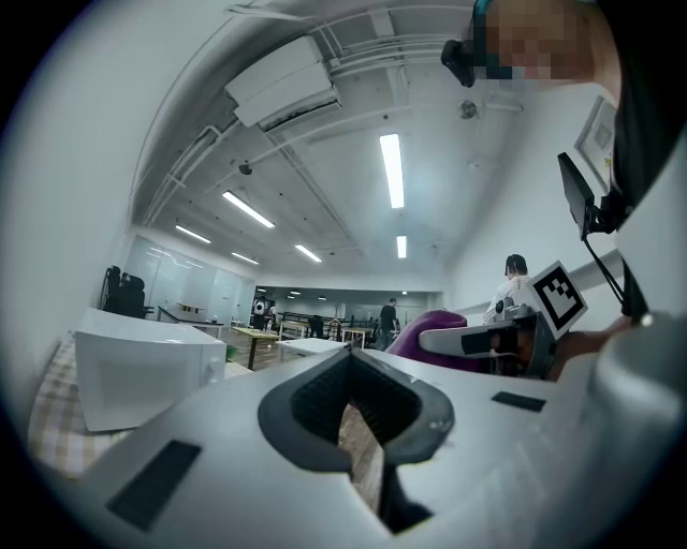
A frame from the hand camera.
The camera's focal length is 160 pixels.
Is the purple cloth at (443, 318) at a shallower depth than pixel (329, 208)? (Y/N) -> Y
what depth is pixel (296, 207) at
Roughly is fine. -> Approximately 3.8 m
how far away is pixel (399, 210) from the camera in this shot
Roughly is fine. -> Approximately 3.3 m
